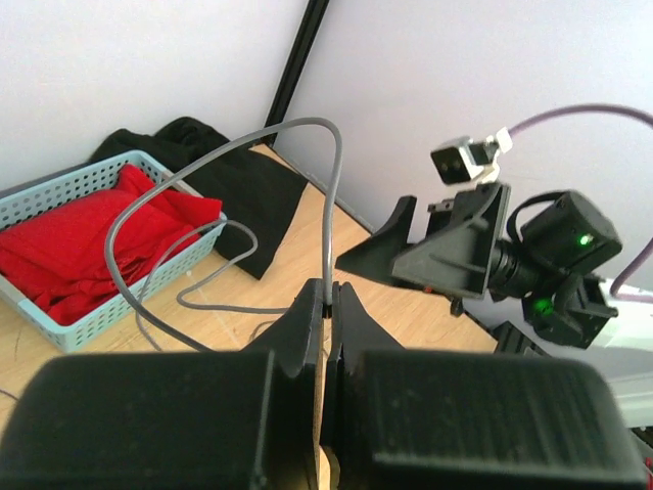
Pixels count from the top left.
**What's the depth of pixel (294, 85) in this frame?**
94.7 centimetres.

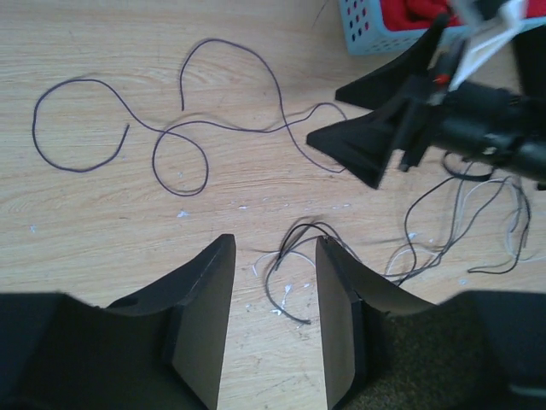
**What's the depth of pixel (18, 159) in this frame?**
31.6 centimetres.

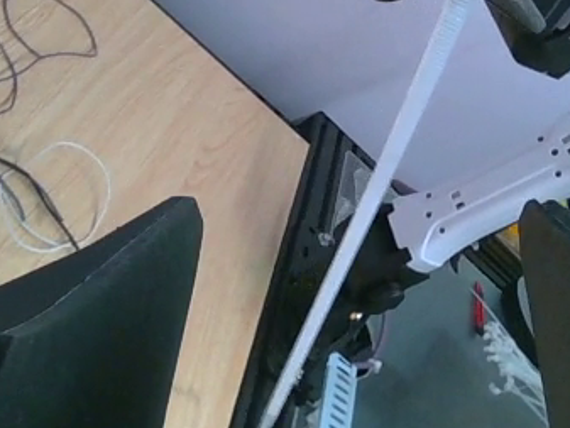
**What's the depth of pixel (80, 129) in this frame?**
61.1 centimetres.

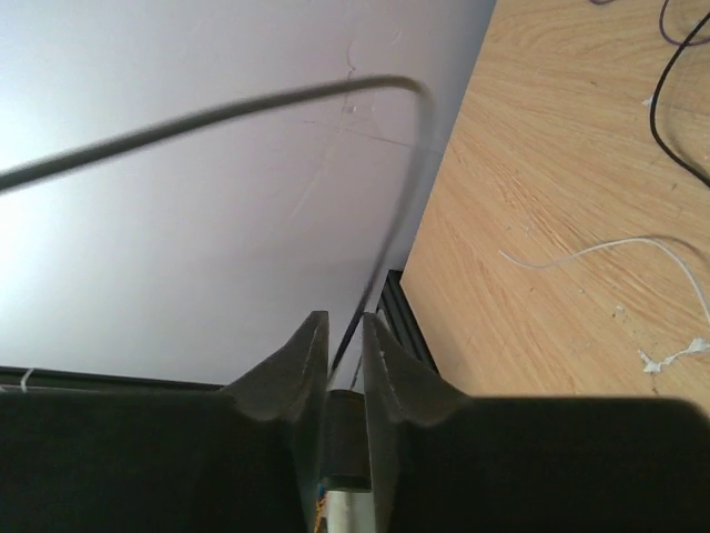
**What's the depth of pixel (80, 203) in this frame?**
58.6 centimetres.

